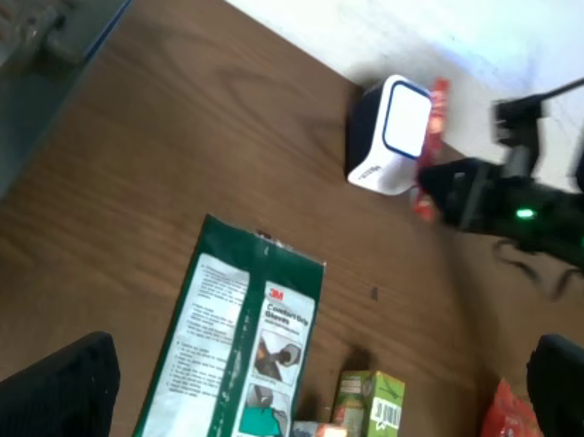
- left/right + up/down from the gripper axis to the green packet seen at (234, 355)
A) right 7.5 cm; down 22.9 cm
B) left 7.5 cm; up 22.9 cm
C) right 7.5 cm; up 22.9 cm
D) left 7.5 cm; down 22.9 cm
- D
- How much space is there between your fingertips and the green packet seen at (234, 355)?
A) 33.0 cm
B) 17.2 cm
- A
